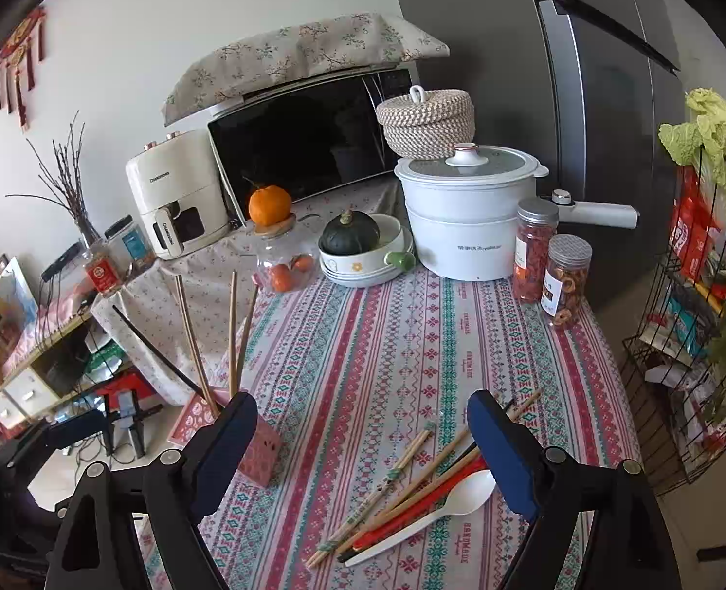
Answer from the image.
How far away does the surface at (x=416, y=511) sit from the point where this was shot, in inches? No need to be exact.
8
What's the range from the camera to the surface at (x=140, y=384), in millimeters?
799
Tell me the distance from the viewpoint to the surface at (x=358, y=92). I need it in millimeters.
529
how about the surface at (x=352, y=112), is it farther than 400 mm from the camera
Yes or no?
Yes.
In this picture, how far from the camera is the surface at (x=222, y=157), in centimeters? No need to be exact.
51
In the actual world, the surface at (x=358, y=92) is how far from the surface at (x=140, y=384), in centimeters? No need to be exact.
109
